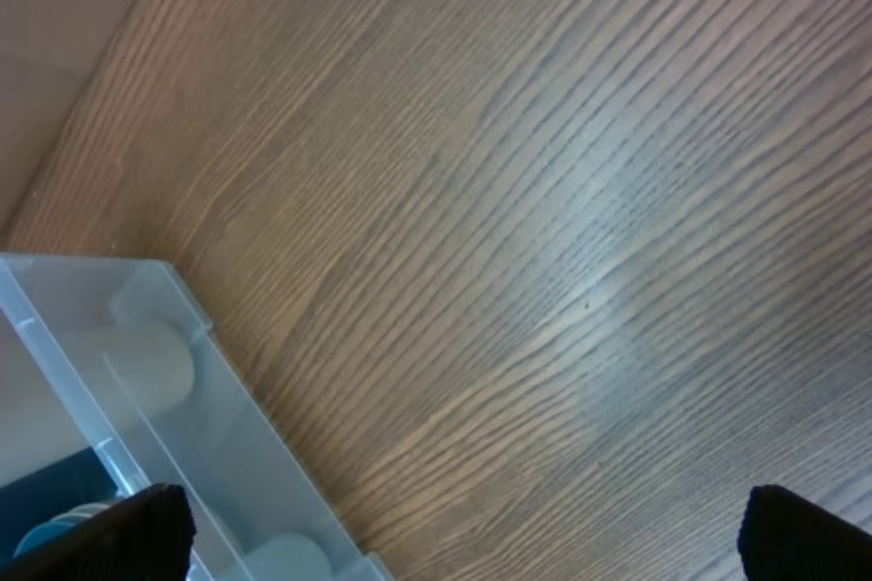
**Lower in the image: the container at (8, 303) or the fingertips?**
In the image, the fingertips appear lower than the container at (8, 303).

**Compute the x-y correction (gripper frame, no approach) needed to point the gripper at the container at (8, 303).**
To center the container at (8, 303) on the tool axis, the gripper moves 24.6 cm to the left and 5.6 cm down.

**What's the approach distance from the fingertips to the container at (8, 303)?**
The container lies ahead of the gripper tips, along the gripper axis, by 21.1 cm.

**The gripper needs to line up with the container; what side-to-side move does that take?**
Seen from the wrist camera, the container is offset from the fingertips by 24.6 cm to the left.

